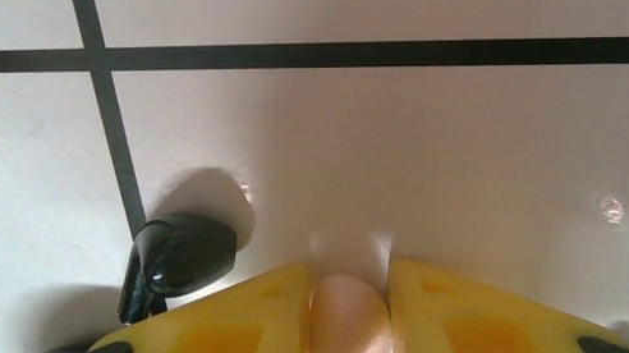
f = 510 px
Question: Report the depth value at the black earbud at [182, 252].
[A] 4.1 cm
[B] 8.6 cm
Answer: B

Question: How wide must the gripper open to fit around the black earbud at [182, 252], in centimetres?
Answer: 1.4 cm

